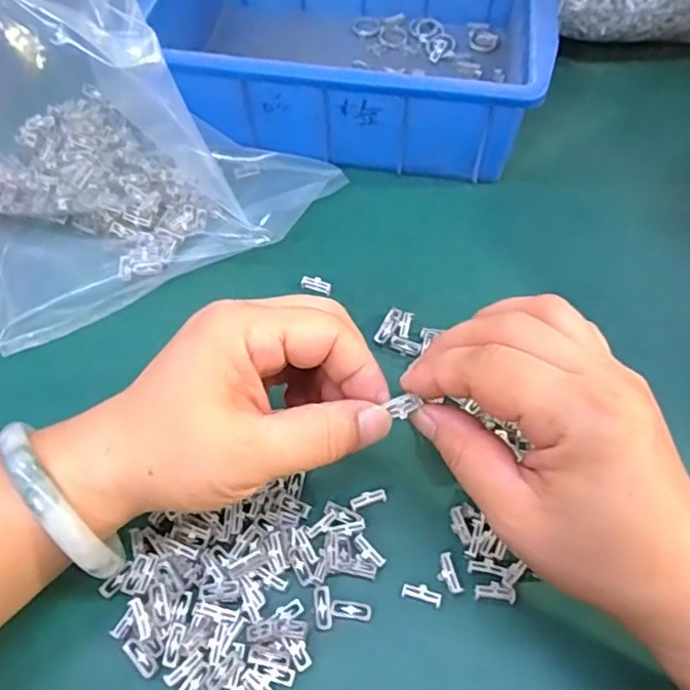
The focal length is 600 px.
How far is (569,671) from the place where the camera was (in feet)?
0.81

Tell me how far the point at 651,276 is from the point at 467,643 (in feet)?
0.74

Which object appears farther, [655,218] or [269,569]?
[655,218]

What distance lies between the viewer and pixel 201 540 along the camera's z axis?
0.26 metres

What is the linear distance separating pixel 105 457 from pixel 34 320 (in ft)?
0.49

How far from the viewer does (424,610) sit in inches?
9.95

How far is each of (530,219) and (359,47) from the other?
190 mm

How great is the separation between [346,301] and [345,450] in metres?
0.13

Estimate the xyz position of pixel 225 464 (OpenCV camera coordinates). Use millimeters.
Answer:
(-40, 40, 199)

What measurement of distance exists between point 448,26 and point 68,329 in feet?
1.13

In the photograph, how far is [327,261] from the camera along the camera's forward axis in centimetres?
35.4

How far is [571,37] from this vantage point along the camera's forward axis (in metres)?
0.43

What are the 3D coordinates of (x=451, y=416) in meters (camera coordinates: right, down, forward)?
(0.039, 0.026, 0.223)

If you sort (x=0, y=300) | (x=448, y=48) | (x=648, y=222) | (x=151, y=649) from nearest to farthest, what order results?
(x=151, y=649) → (x=0, y=300) → (x=648, y=222) → (x=448, y=48)

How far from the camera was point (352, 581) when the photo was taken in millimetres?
258

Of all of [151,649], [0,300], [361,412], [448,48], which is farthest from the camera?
[448,48]

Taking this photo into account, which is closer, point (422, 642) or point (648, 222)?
point (422, 642)

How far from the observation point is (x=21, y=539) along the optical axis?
0.20 meters

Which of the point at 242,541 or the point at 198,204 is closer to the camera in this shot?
the point at 242,541

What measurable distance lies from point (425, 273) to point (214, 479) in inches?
7.73

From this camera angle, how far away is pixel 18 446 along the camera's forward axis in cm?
20.8

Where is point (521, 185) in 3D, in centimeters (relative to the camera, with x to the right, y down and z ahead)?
(11.0, -10.0, 37.9)

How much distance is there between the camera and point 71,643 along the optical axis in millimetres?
246
